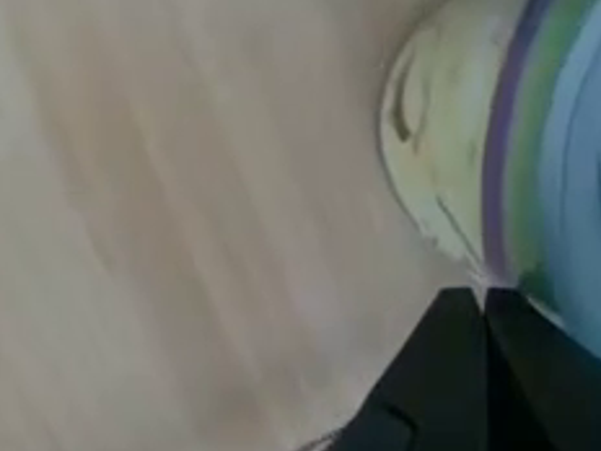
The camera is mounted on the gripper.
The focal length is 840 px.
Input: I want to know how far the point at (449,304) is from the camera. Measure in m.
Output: 0.101m
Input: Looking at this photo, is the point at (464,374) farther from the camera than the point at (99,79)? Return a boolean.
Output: False
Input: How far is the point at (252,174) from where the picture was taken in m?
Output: 0.165m
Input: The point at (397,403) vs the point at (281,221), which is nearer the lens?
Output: The point at (397,403)
